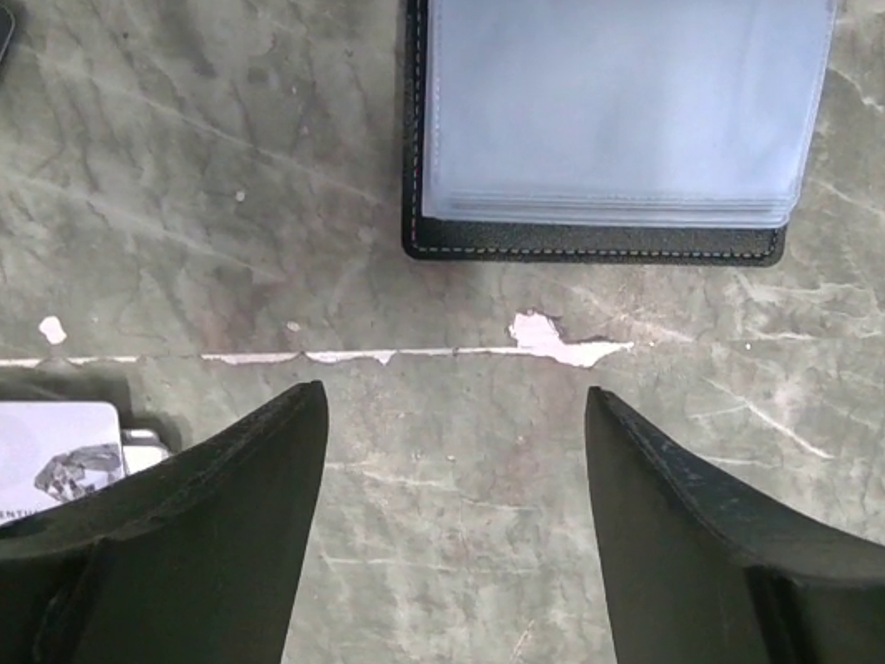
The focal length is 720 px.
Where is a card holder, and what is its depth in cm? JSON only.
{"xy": [629, 168], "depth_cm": 17.8}
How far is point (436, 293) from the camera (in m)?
0.19
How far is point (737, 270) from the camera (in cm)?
20.3
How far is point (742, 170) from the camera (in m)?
0.18
